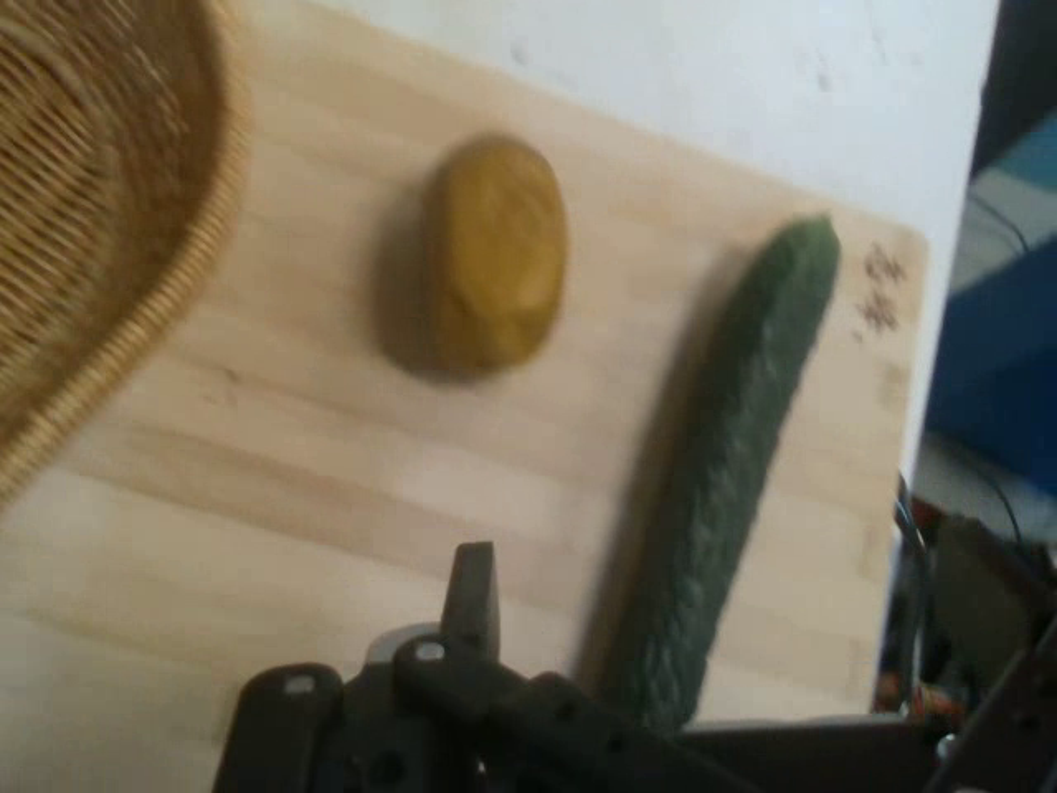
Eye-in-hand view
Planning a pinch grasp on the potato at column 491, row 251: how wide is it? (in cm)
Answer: 5cm
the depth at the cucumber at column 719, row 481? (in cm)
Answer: 35cm
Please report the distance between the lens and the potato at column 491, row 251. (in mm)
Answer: 334mm
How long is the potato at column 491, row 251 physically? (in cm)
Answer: 9cm
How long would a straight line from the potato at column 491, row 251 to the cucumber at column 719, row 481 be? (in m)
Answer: 0.11m
